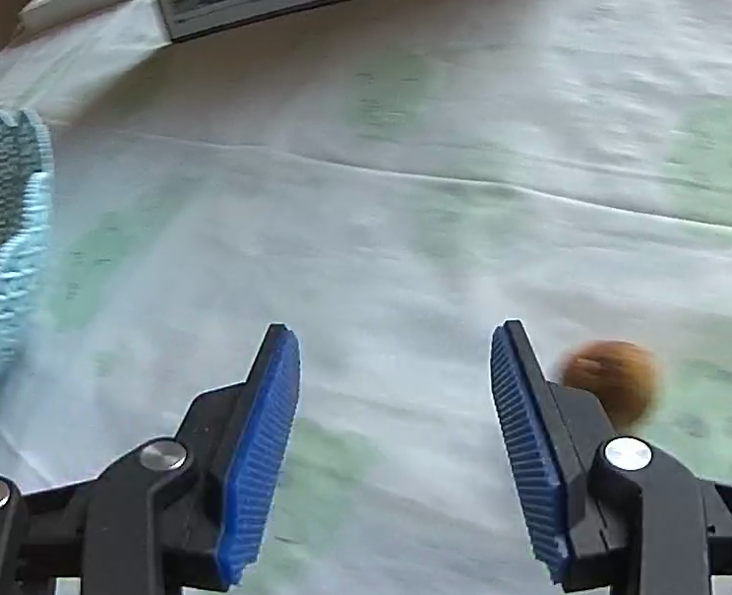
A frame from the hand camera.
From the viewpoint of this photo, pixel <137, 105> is 0.350 meters away.
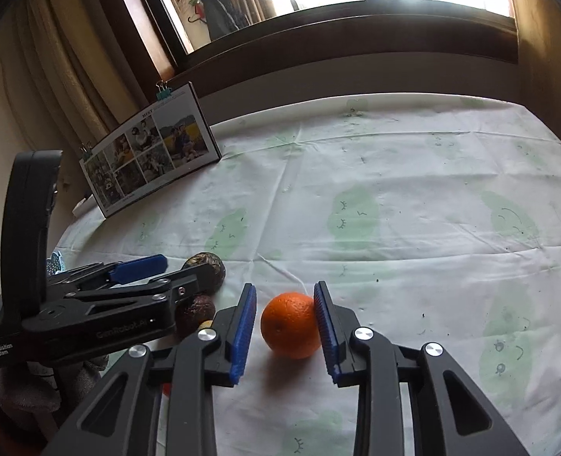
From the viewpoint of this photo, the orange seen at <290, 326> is 0.112 meters away.
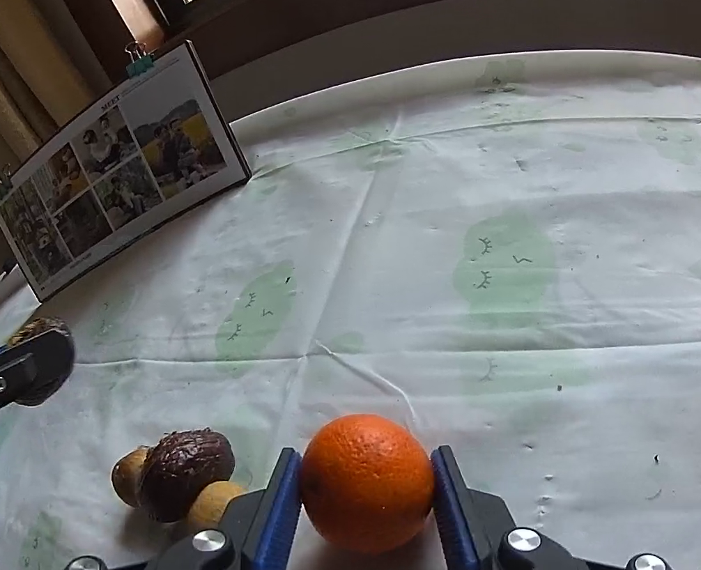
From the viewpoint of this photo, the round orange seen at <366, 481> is 0.099 meters away.
